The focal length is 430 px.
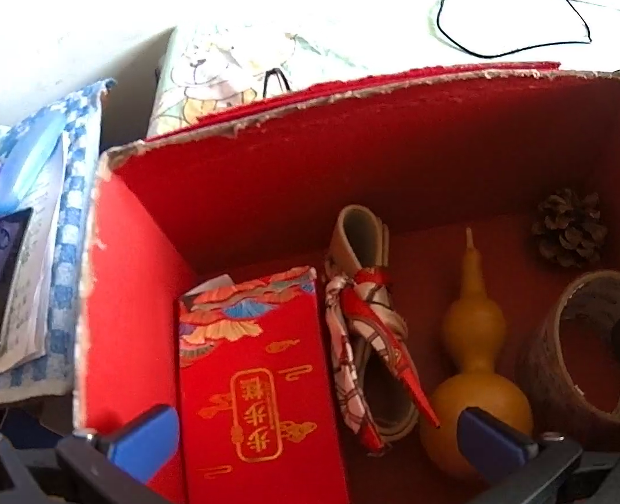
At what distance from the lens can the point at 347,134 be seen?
211mm

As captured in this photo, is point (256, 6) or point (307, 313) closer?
point (307, 313)

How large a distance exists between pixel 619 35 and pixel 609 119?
0.363m

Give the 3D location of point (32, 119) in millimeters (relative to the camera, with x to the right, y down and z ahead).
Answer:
(-387, -199, 499)

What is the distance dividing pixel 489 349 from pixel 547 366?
0.034 m

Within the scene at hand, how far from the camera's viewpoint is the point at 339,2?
19.21 inches

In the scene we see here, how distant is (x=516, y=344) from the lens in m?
0.238

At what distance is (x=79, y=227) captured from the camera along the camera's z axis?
0.382 m

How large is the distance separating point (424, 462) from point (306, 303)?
0.358 feet

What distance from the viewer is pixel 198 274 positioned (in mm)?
297

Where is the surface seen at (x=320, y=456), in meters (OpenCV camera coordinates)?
(0.005, 0.095, 0.187)

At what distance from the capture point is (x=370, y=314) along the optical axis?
0.679ft

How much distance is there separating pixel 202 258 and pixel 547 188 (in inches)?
9.44

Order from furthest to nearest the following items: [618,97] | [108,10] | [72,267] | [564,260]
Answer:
[108,10], [72,267], [564,260], [618,97]

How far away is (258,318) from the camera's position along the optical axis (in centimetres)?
23.0

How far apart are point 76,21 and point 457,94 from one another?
56.5cm

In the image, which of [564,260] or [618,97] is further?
[564,260]

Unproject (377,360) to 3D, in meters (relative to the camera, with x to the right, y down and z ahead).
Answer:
(0.035, 0.055, 0.216)

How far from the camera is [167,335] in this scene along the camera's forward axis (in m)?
0.224

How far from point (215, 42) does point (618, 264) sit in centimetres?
47.8

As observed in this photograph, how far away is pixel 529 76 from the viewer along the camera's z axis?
187 mm

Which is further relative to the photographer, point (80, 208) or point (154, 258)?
point (80, 208)

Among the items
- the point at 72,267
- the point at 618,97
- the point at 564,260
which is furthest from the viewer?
the point at 72,267
